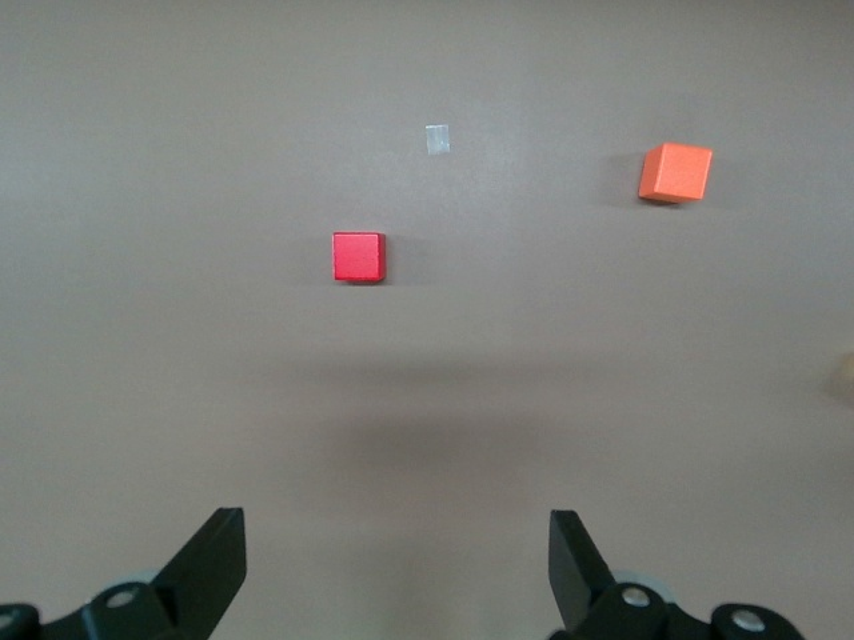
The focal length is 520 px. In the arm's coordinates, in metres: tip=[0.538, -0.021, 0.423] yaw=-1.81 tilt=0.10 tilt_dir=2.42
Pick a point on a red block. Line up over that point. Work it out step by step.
Red block: at (356, 250)
Going straight down, the gripper lands at: (440, 313)
Gap right in the picture ≈ -0.082 m
Gap up in the picture ≈ 0.075 m
Picture right, in the arm's axes = (cos(yaw), sin(yaw)) = (cos(-1.81), sin(-1.81)) = (-0.237, -0.972)
Picture up, in the arm's axes = (-sin(yaw), cos(yaw)) = (0.972, -0.237)
Move = gap right × picture right + gap up × picture up = -0.082 × (-0.237, -0.972) + 0.075 × (0.972, -0.237) = (0.092, 0.062) m
Goal = tip + move = (0.538, -0.021) + (0.092, 0.062) = (0.630, 0.041) m
Length of the move = √(0.092² + 0.062²) = 0.111 m
Lined up before the move (within 0.02 m)? 0.111 ≥ 0.02, so no
